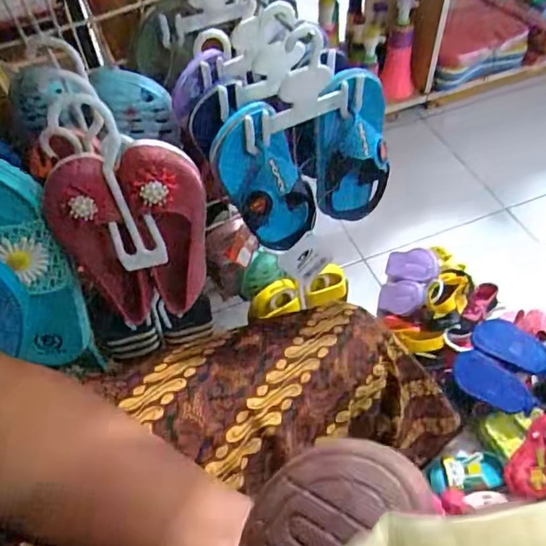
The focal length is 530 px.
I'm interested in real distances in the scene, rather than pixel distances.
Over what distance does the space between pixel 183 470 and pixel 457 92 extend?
1.478 meters

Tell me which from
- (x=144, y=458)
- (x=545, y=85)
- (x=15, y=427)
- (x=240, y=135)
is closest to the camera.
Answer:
(x=15, y=427)

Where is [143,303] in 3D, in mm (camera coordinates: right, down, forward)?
(-130, 31, 531)

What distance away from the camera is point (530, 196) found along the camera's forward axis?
4.696 ft

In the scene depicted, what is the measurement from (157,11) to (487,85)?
4.304ft

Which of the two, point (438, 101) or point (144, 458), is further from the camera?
point (438, 101)

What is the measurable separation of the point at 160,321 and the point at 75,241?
26.4cm

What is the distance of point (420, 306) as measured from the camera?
3.434ft

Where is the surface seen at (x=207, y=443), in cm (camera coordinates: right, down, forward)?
(-5.2, 13.5, 42.1)

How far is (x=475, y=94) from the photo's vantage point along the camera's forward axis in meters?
1.579

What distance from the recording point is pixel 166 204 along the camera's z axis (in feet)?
1.406

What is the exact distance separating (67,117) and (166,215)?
0.147 meters

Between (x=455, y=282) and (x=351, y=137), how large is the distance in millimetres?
666

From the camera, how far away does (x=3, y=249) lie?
1.468 ft

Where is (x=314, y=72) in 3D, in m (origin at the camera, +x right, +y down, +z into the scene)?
(0.032, -0.153, 0.404)

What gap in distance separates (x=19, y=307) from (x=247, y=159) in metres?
0.224

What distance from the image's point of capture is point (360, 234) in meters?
1.646

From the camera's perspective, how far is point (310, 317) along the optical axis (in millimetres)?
530

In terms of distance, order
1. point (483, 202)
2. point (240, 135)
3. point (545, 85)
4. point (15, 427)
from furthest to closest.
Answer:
1. point (545, 85)
2. point (483, 202)
3. point (240, 135)
4. point (15, 427)

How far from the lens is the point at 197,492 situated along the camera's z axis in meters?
0.349

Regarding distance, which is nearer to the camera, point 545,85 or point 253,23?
point 253,23

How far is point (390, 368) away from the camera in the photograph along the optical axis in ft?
1.830
